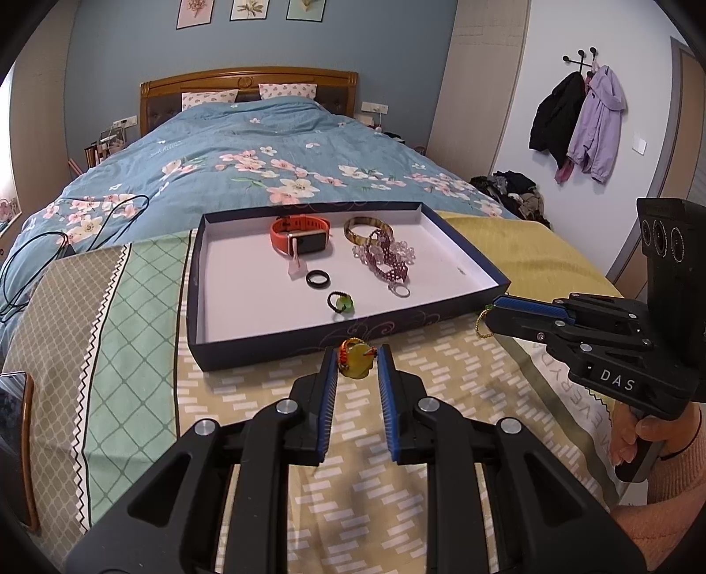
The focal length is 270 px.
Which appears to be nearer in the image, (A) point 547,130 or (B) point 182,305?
(B) point 182,305

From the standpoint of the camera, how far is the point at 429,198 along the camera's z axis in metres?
0.714

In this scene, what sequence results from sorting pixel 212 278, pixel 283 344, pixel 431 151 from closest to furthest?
pixel 283 344 → pixel 212 278 → pixel 431 151

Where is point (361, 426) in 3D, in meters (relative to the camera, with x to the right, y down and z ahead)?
(0.004, 0.091, 0.158)

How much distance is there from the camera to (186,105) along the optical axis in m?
1.364

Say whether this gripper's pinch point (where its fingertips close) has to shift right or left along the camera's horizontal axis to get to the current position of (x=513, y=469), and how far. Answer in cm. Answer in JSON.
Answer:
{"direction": "right", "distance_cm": 4.0}

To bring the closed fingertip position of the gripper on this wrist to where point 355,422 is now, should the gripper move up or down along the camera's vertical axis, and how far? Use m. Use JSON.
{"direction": "down", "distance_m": 0.054}

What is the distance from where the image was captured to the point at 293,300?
0.767 feet

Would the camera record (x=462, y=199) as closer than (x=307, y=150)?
Yes

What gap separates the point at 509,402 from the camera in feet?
0.593

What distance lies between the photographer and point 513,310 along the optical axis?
147 millimetres

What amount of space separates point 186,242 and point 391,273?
0.787 feet

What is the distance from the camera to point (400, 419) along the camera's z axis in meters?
0.076

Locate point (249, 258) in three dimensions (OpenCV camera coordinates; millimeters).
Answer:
(-110, -26, 267)

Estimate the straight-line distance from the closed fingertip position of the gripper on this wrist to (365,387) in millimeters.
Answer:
64

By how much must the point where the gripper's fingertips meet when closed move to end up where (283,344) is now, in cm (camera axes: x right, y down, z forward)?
(-4.8, 0.6, 4.6)

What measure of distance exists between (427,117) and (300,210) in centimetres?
262.9

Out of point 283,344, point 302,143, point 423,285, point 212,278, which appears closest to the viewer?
point 283,344

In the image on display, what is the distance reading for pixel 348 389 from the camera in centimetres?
17.8

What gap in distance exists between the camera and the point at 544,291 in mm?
312

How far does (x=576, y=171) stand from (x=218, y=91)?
251.5cm

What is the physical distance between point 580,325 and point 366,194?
0.574 meters

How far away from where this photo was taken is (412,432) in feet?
0.237

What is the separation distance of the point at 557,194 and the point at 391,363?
6.077 feet

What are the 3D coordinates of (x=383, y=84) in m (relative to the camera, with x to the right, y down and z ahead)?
(0.243, -1.790, 1.941)

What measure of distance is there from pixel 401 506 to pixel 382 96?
2646 millimetres

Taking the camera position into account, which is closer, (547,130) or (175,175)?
(175,175)
